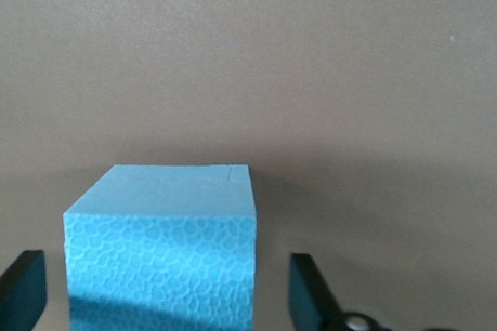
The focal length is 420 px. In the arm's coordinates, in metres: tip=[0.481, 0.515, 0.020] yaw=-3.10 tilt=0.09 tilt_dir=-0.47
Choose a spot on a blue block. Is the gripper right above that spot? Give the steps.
Blue block: at (161, 251)
Spot straight below the gripper: (171, 262)
Offset right in the picture ~ 0.003 m
Offset up in the picture ~ 0.022 m
Picture right, in the arm's axes = (cos(yaw), sin(yaw)) = (cos(-3.10), sin(-3.10)) = (-0.999, -0.042)
Picture up, in the arm's axes = (-sin(yaw), cos(yaw)) = (0.042, -0.999)
Move = offset right * picture right + offset up * picture up = 0.003 * (-0.999, -0.042) + 0.022 * (0.042, -0.999) = (-0.002, -0.022) m
Target = tip + move = (0.481, 0.515) + (-0.002, -0.022) = (0.479, 0.493) m
Length of the move = sqrt((-0.002)**2 + (-0.022)**2) = 0.022 m
Lined up (within 0.02 m)? 0.022 >= 0.02, so no
